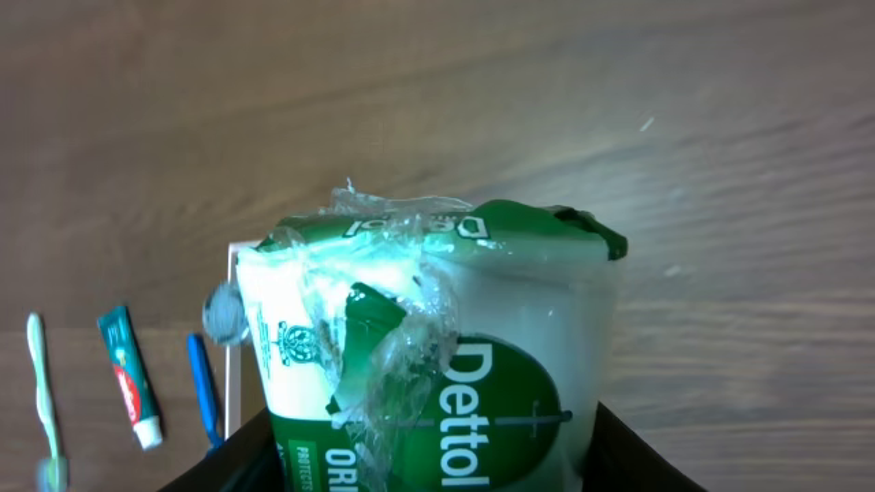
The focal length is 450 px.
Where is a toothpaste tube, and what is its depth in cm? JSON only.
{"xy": [114, 323], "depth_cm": 44.9}
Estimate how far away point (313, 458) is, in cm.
6.7
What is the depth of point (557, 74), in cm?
35.5
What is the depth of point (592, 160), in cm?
34.0
